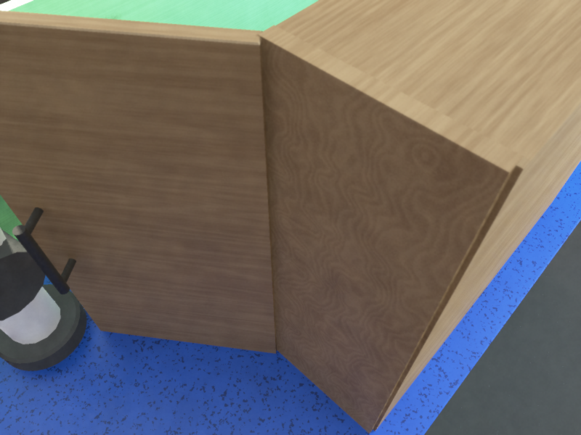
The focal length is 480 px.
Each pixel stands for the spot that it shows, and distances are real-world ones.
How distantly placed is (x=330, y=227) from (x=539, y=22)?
0.184 meters

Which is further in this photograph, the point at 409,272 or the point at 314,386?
the point at 314,386

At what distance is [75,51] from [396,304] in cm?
27.3

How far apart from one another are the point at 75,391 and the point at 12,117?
402 millimetres

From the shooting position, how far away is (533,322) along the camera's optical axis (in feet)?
5.079

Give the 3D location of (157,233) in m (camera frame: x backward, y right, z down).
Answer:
(-0.447, -0.122, 0.015)

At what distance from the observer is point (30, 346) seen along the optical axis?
614 millimetres

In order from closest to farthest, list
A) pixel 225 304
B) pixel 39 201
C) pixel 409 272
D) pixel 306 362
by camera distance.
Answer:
pixel 409 272 → pixel 39 201 → pixel 225 304 → pixel 306 362

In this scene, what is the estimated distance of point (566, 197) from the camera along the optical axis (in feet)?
2.664

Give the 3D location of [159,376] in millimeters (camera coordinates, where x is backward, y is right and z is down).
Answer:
(-627, -170, 206)

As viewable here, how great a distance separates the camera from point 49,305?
609 mm

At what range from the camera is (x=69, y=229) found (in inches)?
18.19

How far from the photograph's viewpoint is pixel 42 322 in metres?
0.602

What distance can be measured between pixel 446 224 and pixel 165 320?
436 mm

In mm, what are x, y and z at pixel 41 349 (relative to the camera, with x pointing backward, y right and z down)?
(-612, -315, 167)

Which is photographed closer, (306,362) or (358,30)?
(358,30)

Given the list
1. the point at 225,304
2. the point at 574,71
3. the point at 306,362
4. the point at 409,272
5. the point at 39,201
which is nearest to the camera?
the point at 574,71

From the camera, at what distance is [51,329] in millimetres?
623

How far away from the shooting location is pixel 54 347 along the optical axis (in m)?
0.614

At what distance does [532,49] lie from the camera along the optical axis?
0.272m

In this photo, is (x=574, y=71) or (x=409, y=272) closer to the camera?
(x=574, y=71)

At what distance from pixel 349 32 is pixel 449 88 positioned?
0.232 feet

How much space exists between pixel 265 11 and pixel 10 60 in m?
0.722
